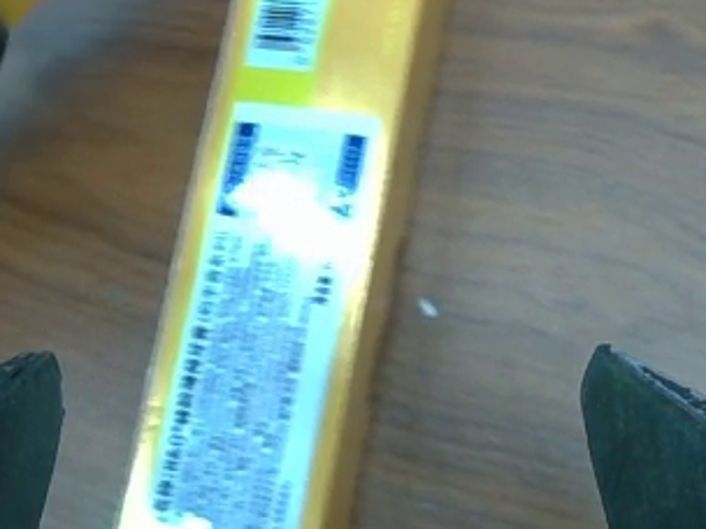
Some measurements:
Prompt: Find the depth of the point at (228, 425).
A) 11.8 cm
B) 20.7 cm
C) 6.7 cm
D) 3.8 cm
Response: B

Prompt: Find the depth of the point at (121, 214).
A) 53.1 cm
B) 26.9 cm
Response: B

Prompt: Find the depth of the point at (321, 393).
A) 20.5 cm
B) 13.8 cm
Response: A

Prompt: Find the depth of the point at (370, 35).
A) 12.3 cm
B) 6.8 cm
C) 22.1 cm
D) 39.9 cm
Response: C

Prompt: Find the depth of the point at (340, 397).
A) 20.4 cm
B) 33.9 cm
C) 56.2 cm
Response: A

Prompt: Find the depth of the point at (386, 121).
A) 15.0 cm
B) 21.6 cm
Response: B

